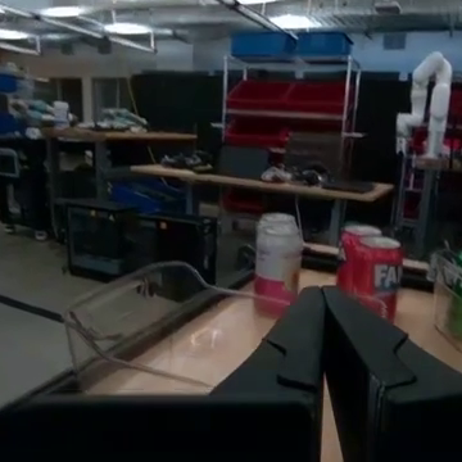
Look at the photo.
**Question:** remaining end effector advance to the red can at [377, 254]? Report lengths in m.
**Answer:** 0.393

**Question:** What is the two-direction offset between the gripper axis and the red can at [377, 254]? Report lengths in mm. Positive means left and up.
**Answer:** -113, -149

